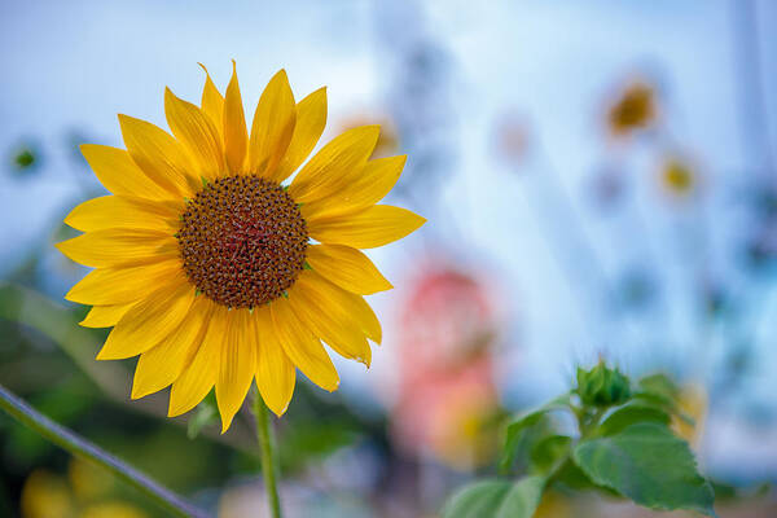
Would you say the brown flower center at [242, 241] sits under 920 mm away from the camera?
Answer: Yes.
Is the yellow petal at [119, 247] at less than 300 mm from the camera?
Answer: No.
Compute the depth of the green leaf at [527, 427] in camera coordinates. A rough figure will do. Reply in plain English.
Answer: Depth: 434 mm.
